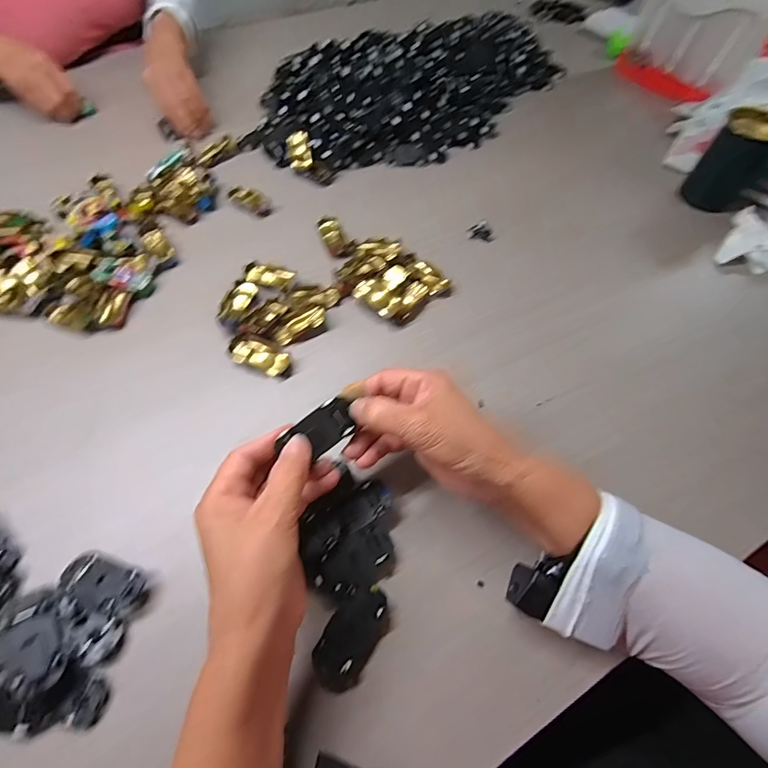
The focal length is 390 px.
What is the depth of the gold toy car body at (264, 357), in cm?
41.0
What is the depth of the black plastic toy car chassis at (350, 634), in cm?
29.0
